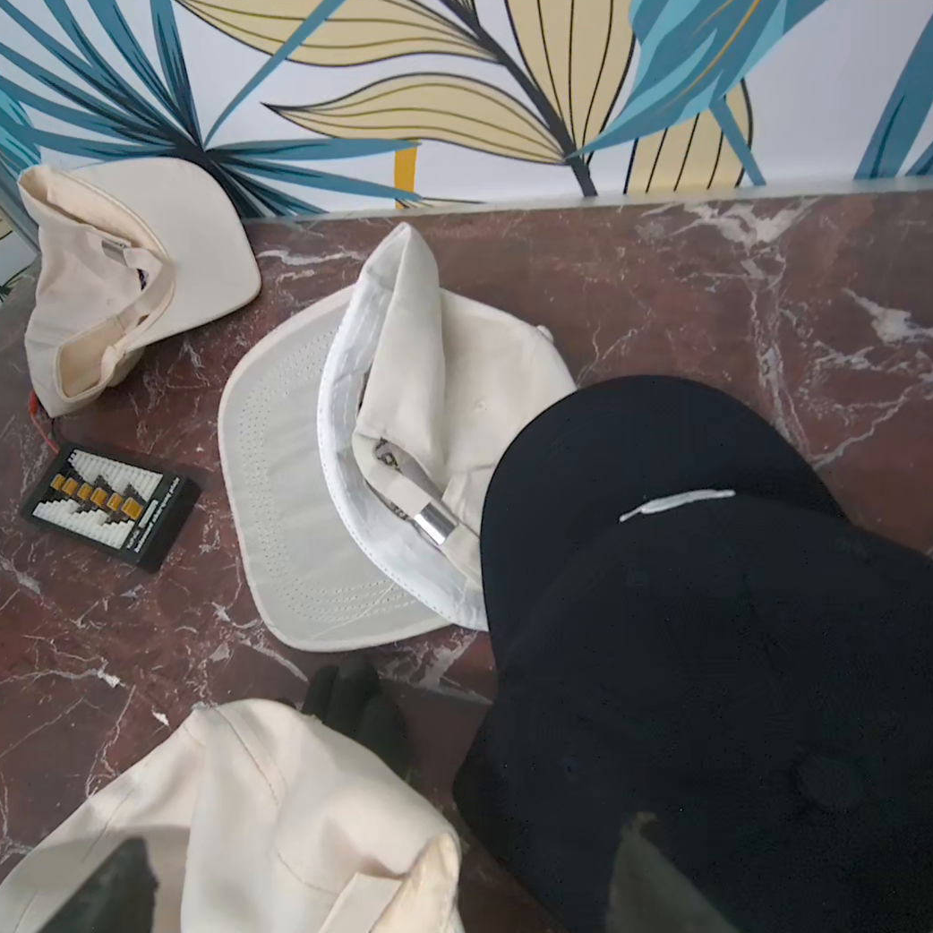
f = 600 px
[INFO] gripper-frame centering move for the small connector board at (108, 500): 19.9 cm left and 9.4 cm down
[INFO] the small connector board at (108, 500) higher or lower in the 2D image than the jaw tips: higher
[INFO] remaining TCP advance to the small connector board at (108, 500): 33.7 cm
